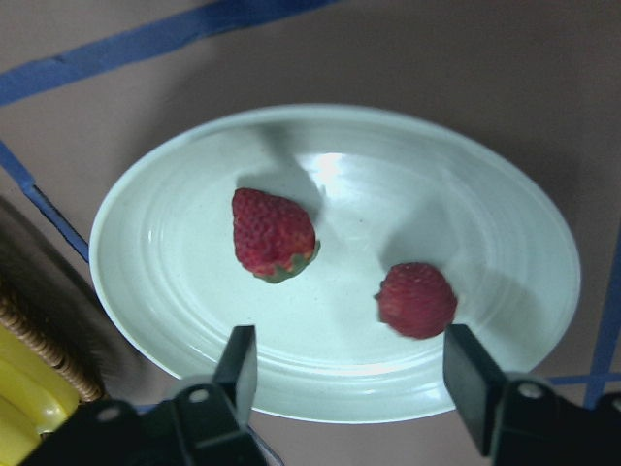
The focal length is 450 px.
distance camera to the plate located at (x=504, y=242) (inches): 6.8
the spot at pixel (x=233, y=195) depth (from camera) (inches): 6.8
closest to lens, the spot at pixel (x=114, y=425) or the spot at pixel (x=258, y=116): spot at pixel (x=114, y=425)
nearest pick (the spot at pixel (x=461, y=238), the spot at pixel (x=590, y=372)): spot at pixel (x=461, y=238)
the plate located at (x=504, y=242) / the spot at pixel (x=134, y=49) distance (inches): 5.8
